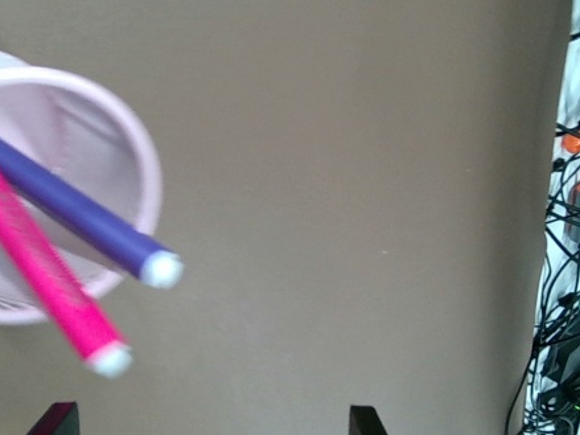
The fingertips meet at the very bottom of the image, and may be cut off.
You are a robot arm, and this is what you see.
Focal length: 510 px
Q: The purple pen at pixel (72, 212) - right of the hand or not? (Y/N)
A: N
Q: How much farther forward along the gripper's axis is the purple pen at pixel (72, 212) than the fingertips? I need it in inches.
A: 0.7
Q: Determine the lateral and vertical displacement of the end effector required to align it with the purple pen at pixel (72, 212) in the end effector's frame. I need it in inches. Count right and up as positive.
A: [-2.0, 2.6]
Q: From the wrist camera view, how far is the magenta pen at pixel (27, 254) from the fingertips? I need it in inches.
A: 3.1
